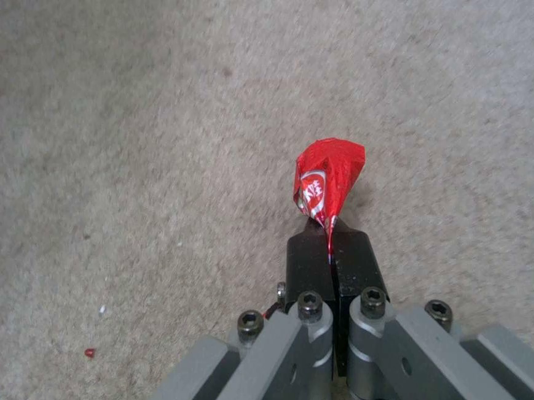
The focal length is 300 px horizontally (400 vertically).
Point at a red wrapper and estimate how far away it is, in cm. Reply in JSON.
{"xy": [325, 178], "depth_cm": 12.8}
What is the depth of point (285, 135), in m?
0.164
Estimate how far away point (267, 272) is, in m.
0.132
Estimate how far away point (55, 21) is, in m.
0.203
